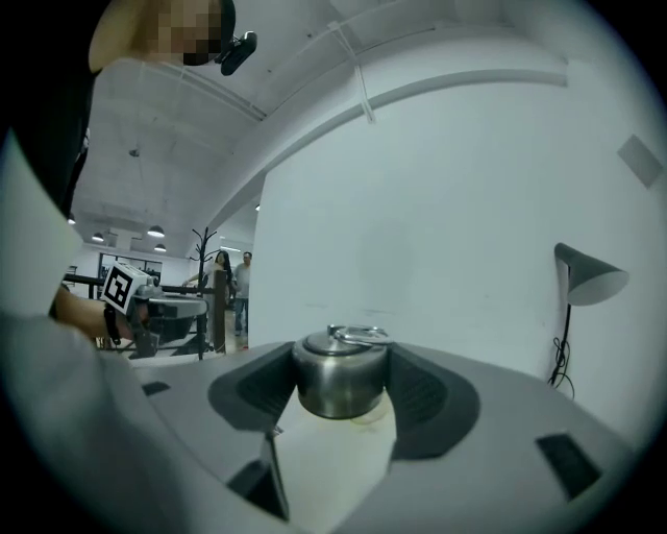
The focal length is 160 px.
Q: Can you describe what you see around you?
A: I'm in a bright indoor room with a large pale wall, and a metal container is close in front of me between the dark pads of my gripper. A lamp with a cone-shaped shade is on the right. On the left, someone is close by with an arm near a white cube bearing a black-and-white marker, and other people stand in the background.
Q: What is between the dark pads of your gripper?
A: A round, silver-coloured metal container is between the pads.
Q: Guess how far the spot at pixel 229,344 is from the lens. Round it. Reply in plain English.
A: The spot at pixel 229,344 appears at a camera distance of 225 cm.
